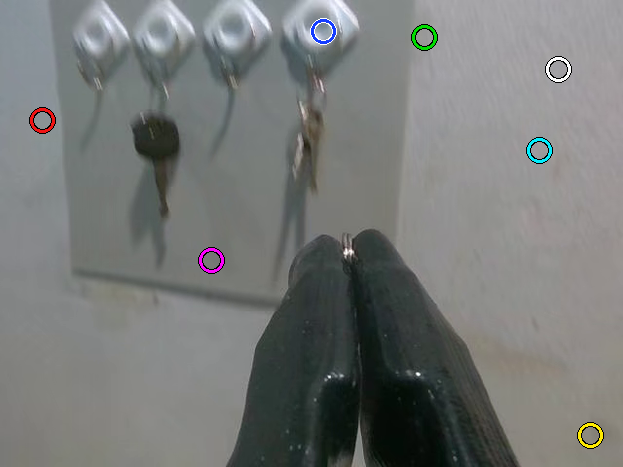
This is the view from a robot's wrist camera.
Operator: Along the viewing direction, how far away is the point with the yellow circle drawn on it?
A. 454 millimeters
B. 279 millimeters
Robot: B. 279 millimeters
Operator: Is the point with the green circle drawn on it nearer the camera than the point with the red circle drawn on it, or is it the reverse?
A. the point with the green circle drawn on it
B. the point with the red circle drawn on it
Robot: A. the point with the green circle drawn on it
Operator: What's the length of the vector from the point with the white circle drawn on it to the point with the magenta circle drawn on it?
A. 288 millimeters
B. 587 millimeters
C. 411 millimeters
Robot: A. 288 millimeters
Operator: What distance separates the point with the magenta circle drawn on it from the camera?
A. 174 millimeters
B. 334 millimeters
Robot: B. 334 millimeters
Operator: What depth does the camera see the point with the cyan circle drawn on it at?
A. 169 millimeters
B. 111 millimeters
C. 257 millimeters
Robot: C. 257 millimeters
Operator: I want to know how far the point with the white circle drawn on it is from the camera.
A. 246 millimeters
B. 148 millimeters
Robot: A. 246 millimeters
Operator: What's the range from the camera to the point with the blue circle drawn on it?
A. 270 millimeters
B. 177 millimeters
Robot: A. 270 millimeters
